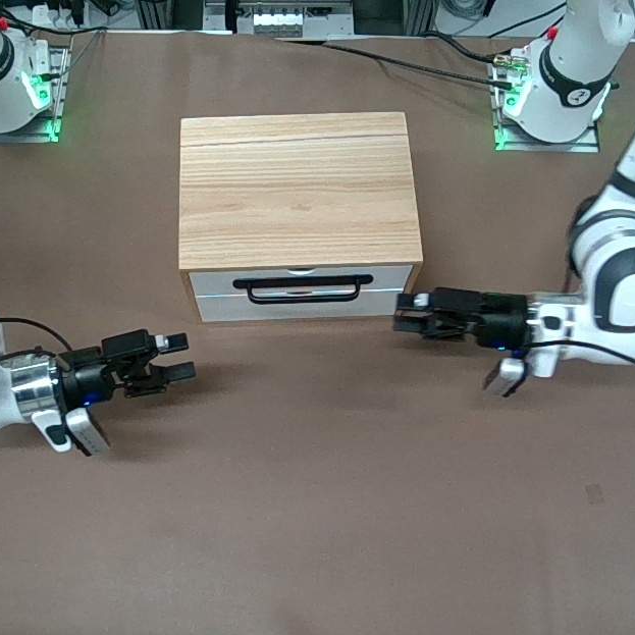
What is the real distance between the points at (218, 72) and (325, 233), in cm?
54.9
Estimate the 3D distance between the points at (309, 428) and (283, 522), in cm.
15.6
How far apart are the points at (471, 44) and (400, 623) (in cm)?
108.8
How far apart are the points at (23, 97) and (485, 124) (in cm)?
87.2
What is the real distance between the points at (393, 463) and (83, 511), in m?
0.497
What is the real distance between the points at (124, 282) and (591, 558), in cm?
88.0
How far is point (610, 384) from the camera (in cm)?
110.5
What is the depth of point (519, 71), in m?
1.264
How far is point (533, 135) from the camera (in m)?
1.259
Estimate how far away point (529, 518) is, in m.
1.032
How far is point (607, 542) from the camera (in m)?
1.022
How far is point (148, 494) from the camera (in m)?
1.047
